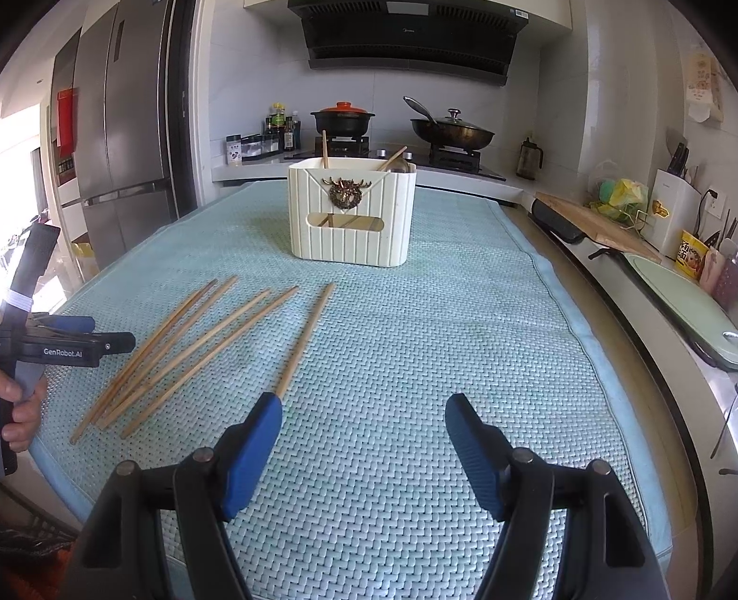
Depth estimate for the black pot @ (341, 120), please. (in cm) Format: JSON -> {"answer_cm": 93.1}
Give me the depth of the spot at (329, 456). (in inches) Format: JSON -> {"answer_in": 6.5}
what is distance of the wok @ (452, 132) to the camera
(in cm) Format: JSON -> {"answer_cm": 84.9}
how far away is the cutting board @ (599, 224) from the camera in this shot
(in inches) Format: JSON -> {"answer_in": 18.2}
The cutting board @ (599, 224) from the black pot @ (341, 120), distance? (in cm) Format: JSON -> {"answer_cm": 90.1}
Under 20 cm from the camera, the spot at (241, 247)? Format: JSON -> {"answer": false}
